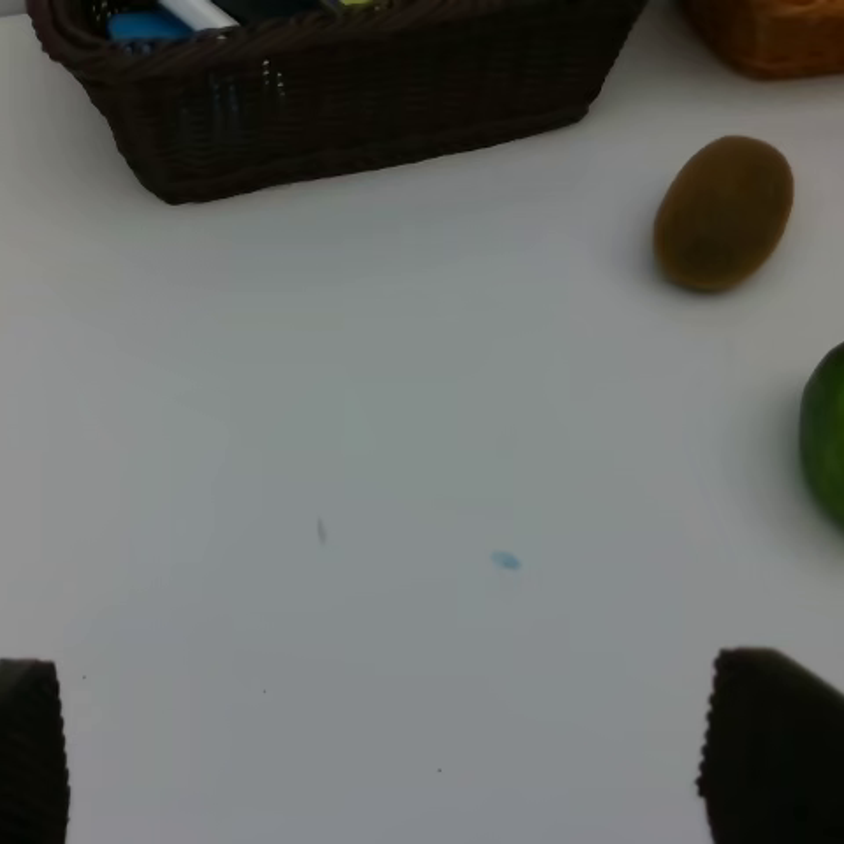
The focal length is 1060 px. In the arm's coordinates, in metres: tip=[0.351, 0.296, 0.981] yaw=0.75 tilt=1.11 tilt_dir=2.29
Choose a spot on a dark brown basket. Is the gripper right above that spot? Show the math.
Dark brown basket: at (225, 113)
Spot straight below the gripper: below the picture
Error right in the picture: about -0.046 m
Error up in the picture: about 0.354 m
Picture right, in the arm's axes = (cos(yaw), sin(yaw)) = (cos(0.75), sin(0.75)) = (0.732, 0.682)
Picture up, in the arm's axes = (-sin(yaw), cos(yaw)) = (-0.682, 0.732)
Move = error right * picture right + error up * picture up = -0.046 * (0.732, 0.682) + 0.354 * (-0.682, 0.732) = (-0.275, 0.228) m
Target = tip + move = (0.351, 0.296) + (-0.275, 0.228) = (0.076, 0.524) m
Distance to move = sqrt((-0.275)^2 + 0.228^2) = 0.357 m
Lined up (within 0.02 m)? 0.357 >= 0.02, so no
